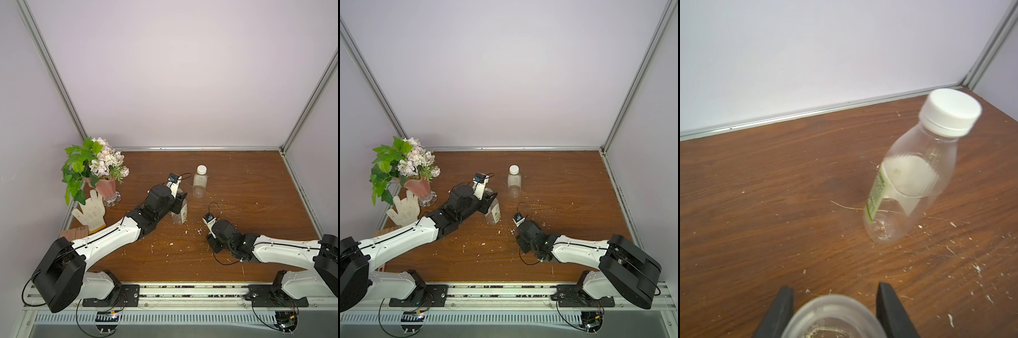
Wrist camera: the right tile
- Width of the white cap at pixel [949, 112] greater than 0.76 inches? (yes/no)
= Yes
